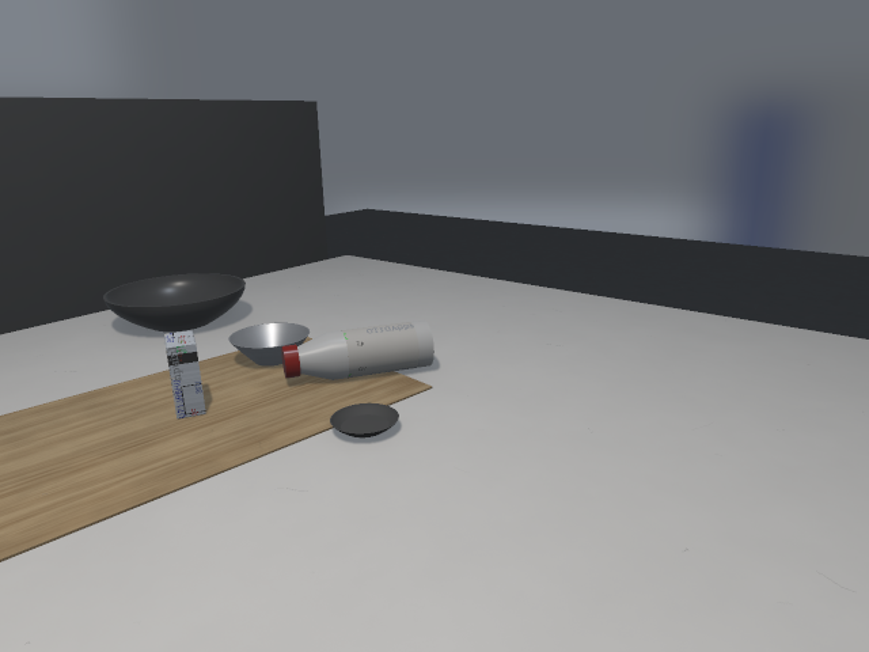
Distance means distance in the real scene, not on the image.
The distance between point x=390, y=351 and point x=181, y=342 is 183mm.
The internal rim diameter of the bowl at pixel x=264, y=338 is 78mm.
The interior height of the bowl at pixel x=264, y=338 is 21mm.
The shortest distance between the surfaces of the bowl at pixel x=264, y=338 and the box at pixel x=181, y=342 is 60mm.
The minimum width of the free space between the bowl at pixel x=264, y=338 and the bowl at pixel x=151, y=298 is 84mm.
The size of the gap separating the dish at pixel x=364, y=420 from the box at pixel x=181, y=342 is 113mm.
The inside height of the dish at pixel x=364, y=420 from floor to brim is 7mm.
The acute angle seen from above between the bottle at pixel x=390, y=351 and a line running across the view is 20 degrees.
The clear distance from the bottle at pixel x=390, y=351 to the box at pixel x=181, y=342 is 73mm.
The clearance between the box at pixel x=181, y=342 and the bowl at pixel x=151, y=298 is 176mm.
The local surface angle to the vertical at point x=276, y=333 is 40 degrees.
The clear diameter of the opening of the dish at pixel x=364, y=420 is 53mm.
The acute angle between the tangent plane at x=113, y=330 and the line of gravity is 90 degrees.
